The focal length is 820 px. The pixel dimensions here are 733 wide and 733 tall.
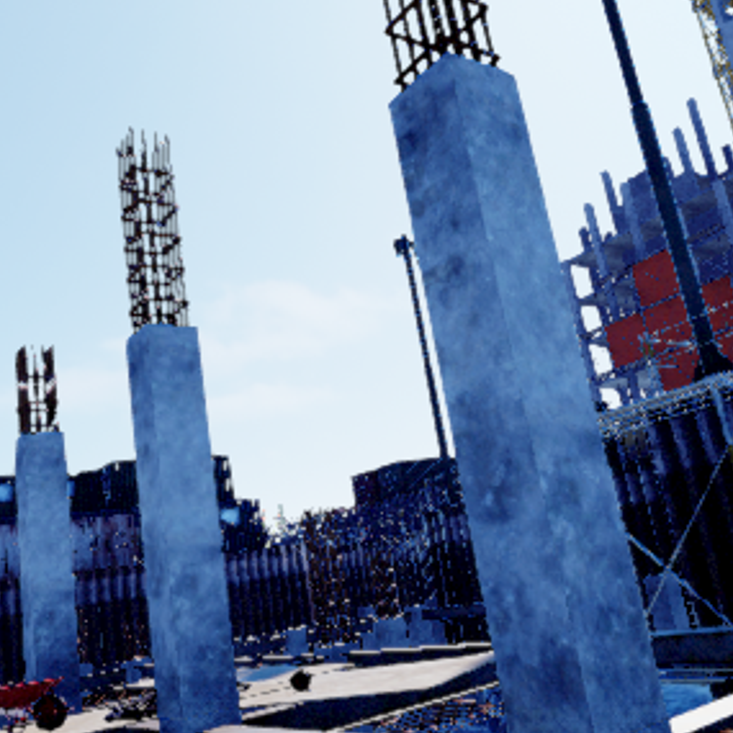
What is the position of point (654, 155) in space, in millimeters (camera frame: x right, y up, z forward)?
(5483, 4023, 15554)

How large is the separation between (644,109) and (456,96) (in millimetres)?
12293

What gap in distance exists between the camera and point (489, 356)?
15.5 feet

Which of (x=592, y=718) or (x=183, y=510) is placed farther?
(x=183, y=510)

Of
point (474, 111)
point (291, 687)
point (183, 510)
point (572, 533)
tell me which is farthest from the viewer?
point (291, 687)

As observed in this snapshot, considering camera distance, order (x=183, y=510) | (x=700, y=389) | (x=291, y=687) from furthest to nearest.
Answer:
(x=700, y=389) > (x=291, y=687) > (x=183, y=510)

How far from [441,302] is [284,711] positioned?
5662 mm

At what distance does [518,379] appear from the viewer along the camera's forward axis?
4546 millimetres

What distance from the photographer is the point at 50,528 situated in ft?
41.0

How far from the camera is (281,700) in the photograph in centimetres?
913

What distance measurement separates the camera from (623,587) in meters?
4.53

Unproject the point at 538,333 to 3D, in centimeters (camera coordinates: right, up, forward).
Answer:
(100, 20, 477)

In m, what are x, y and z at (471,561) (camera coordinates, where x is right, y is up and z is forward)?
(3.81, -6.96, 29.55)

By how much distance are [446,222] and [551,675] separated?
264cm

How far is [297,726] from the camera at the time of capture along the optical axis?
8.82 m

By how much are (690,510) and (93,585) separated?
80.4ft

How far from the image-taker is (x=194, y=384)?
355 inches

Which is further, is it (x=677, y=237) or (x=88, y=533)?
(x=88, y=533)

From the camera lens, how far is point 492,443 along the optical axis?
15.4 ft

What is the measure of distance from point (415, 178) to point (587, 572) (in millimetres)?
2622

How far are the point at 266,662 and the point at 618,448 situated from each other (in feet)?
56.8

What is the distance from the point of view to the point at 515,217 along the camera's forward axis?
16.3 ft

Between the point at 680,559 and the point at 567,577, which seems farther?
the point at 680,559
